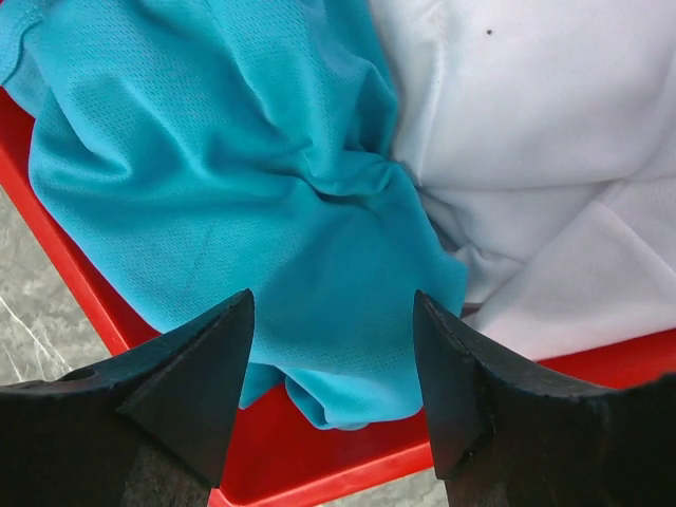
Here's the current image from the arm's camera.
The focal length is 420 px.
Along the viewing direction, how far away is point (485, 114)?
Roughly 14.3 centimeters.
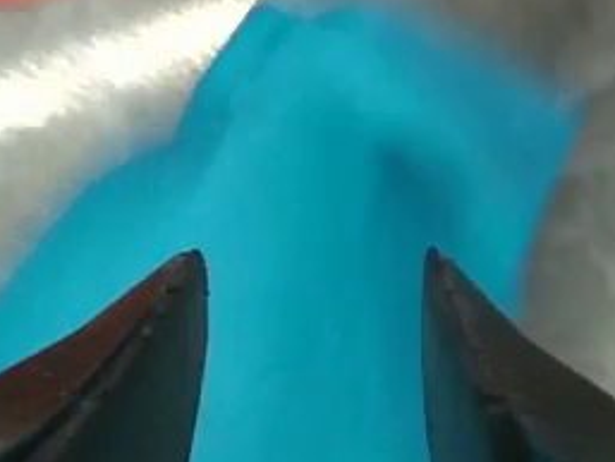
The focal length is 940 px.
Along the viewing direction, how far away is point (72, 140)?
Roughly 38.5 centimeters.
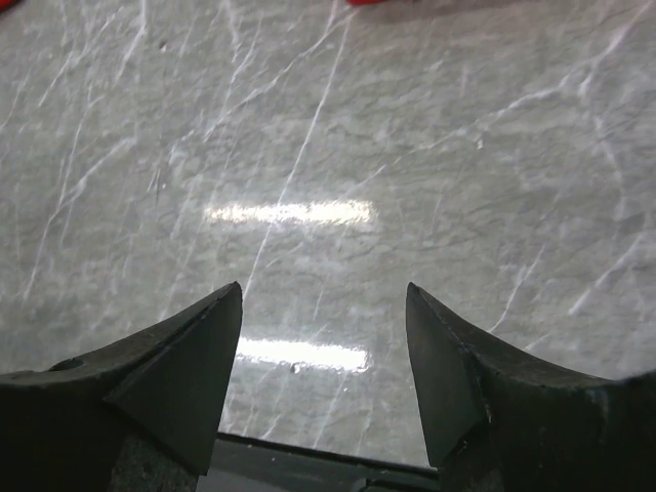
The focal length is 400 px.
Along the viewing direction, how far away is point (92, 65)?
Roughly 48.6 centimeters.
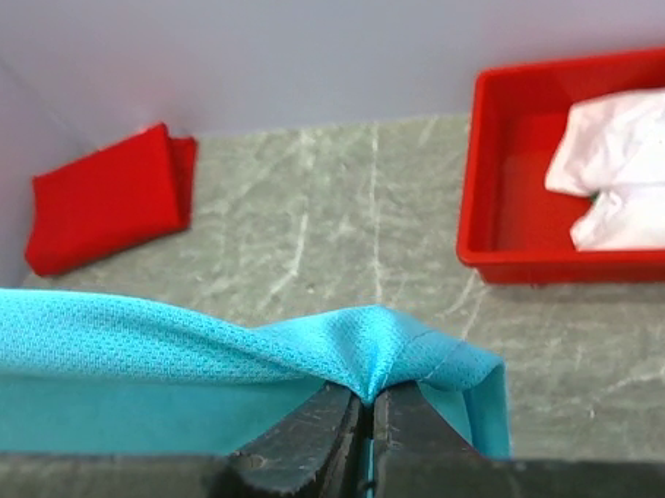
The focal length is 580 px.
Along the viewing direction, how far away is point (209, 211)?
Roughly 88.8 centimeters.
